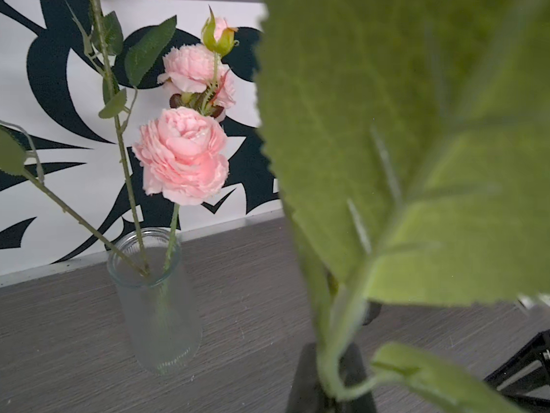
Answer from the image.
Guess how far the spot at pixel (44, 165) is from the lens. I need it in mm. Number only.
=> 495
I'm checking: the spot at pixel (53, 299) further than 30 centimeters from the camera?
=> yes
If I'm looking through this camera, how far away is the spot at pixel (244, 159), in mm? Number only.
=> 602
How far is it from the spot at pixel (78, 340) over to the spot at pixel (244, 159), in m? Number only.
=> 0.338
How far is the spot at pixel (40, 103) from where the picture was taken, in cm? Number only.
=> 43.8
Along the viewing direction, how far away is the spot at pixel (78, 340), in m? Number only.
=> 0.515
